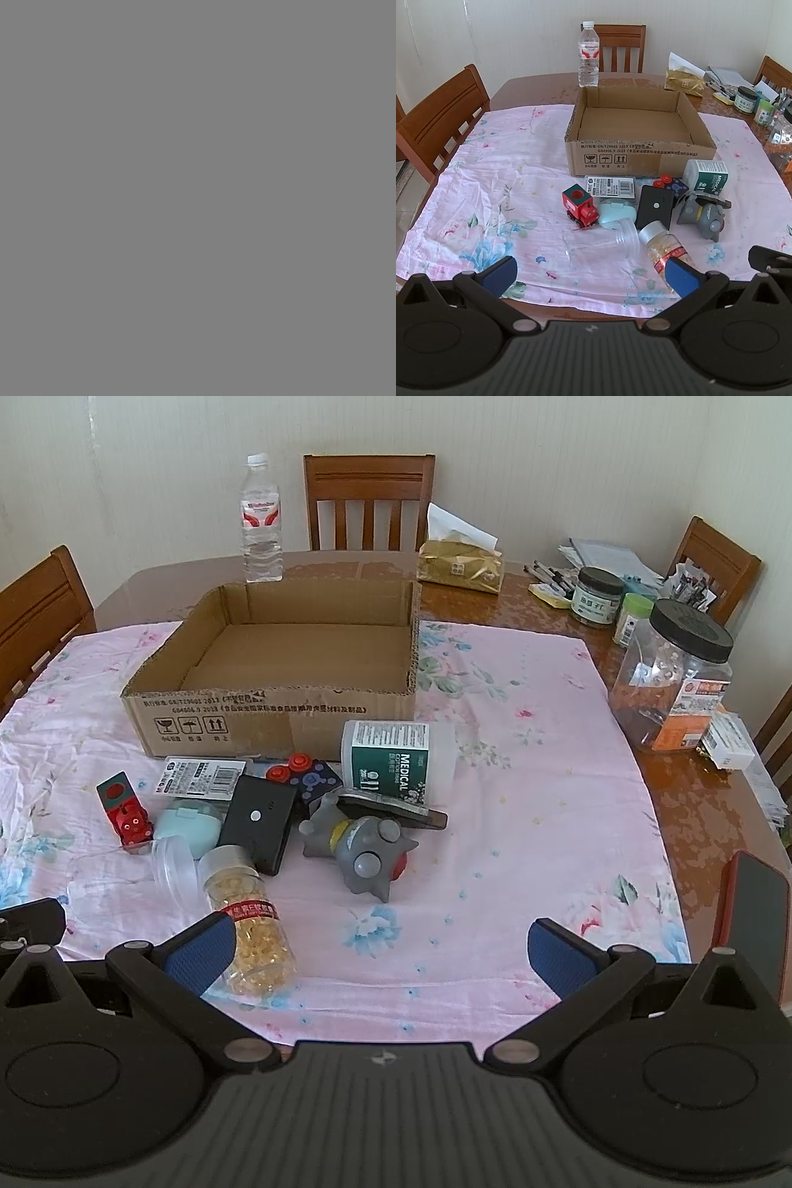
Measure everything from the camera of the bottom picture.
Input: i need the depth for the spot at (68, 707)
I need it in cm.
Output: 43.5 centimetres from the camera.
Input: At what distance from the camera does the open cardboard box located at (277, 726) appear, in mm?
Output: It's about 354 millimetres away.
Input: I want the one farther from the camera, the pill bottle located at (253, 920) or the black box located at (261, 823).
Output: The black box is the farther one.
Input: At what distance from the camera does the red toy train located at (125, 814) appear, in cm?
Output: Roughly 29.2 centimetres from the viewpoint.
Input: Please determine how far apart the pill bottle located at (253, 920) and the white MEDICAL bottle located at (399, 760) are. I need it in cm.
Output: Estimated: 14.9 centimetres.
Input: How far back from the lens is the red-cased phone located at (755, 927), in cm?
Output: Looks like 27.7 centimetres.
